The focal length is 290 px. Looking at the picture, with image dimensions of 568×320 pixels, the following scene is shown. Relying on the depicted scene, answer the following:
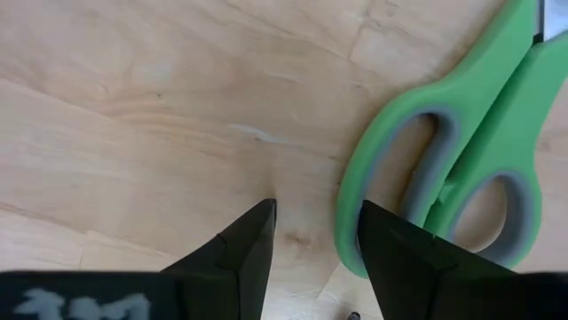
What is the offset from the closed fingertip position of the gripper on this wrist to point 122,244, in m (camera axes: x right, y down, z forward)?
(-0.076, 0.015, 0.005)

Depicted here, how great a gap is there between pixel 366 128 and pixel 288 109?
27mm

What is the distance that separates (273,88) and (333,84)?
1.9cm

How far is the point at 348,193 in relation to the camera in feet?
0.319

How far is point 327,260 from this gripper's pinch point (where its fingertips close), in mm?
24

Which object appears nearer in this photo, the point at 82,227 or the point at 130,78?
the point at 130,78

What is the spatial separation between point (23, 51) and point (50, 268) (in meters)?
0.086

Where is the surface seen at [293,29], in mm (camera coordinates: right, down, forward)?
(3, -40, 86)

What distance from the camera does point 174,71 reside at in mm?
90

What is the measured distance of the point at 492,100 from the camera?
3.46 inches

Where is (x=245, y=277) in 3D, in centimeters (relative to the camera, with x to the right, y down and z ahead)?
(-0.9, 2.6, 6.5)

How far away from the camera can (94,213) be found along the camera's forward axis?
108 mm

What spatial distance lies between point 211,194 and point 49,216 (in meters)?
0.064

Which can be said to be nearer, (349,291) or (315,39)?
(315,39)

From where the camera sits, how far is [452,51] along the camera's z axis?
8.8cm

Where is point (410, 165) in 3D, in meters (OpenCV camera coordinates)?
(0.045, 0.001, 0.102)

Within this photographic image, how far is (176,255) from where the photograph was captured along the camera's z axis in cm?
11.6

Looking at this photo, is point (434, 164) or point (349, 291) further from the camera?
point (349, 291)

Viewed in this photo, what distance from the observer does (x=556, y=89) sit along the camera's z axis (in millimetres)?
88

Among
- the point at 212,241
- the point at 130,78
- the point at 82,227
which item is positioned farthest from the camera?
the point at 82,227

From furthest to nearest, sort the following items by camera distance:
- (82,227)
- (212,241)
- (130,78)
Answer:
(82,227) → (130,78) → (212,241)

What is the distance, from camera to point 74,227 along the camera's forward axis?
0.363ft

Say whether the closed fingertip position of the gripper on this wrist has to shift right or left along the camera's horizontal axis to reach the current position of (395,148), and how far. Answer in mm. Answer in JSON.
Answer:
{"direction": "right", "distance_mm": 28}

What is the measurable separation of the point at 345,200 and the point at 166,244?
73 mm

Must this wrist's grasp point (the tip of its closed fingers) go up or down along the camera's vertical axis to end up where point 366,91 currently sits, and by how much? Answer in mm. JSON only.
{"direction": "up", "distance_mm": 41}

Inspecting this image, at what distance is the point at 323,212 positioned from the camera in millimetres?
109
